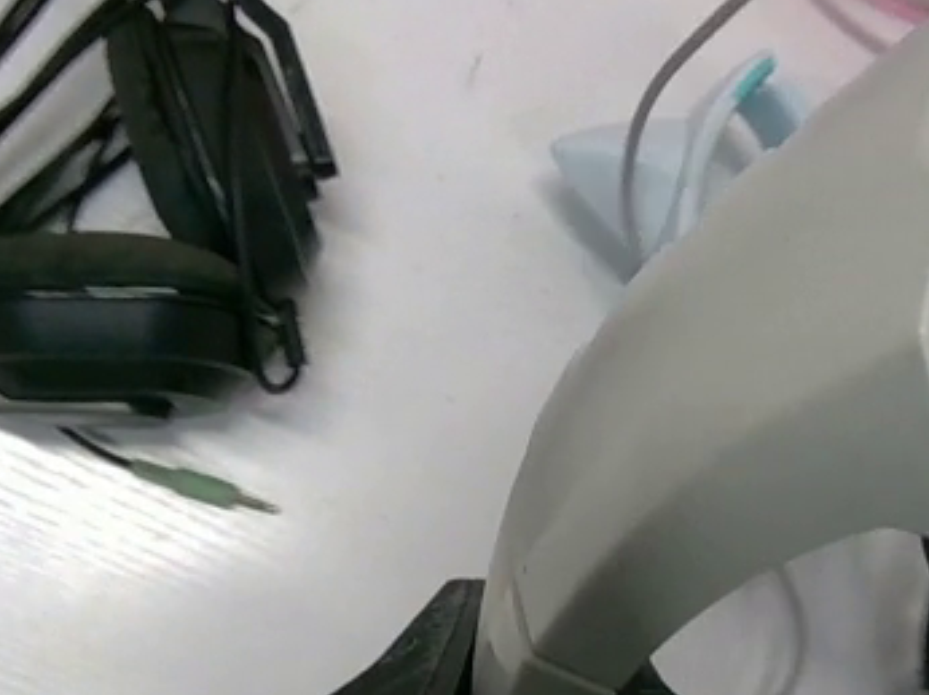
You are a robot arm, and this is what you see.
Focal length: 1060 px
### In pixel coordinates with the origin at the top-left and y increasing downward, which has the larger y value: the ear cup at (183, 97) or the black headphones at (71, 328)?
The black headphones.

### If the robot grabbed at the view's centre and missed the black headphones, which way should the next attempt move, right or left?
Left.

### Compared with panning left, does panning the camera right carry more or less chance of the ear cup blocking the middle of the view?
Less.

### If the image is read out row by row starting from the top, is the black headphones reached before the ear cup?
No.

